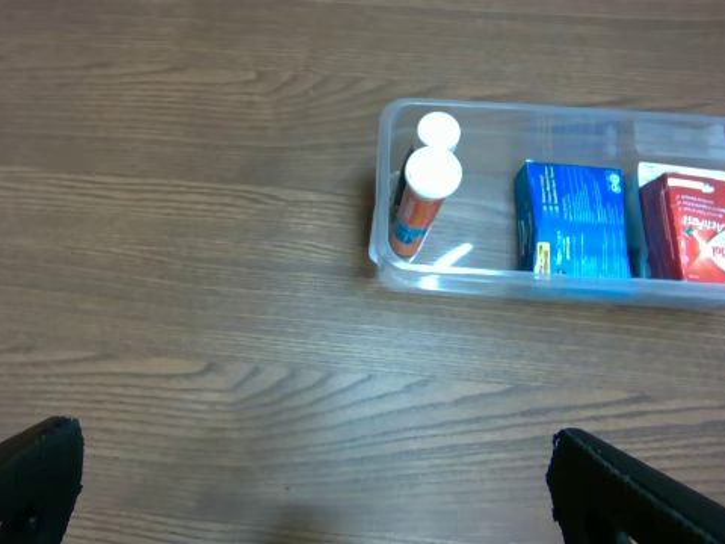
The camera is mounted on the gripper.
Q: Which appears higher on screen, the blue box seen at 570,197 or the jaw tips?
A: the blue box seen at 570,197
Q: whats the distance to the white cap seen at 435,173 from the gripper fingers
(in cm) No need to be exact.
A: 24 centimetres
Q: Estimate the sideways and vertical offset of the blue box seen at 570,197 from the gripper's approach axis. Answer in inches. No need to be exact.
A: 8 inches right, 2 inches down
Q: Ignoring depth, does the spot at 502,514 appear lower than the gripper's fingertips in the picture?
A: yes
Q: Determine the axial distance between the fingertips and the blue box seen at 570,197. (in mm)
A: 323 millimetres
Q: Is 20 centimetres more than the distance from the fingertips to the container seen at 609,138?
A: no
